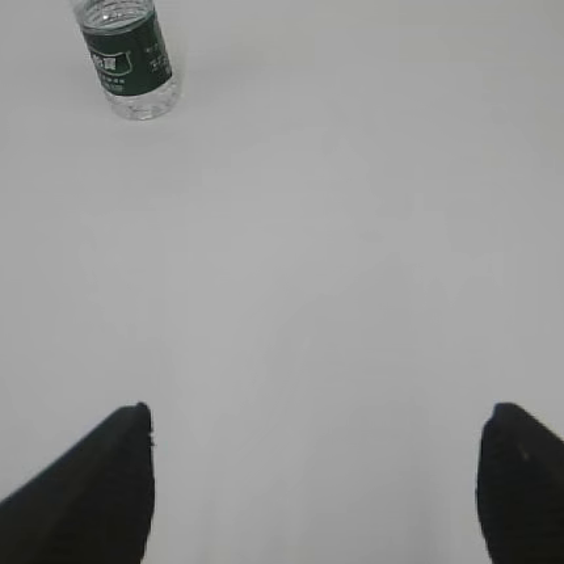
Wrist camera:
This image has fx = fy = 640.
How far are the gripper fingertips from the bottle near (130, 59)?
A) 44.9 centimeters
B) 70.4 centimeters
A) 44.9 centimeters
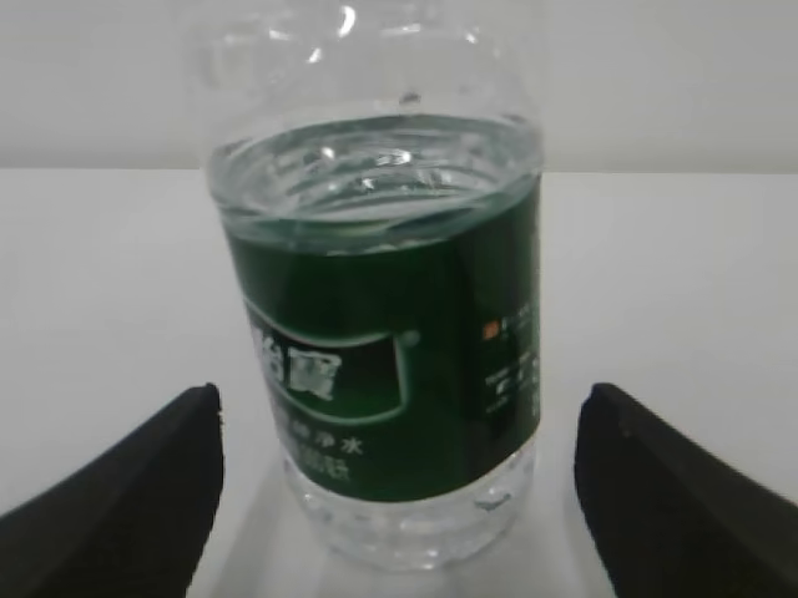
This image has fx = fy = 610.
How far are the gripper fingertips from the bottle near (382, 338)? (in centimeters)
2.7 centimeters.
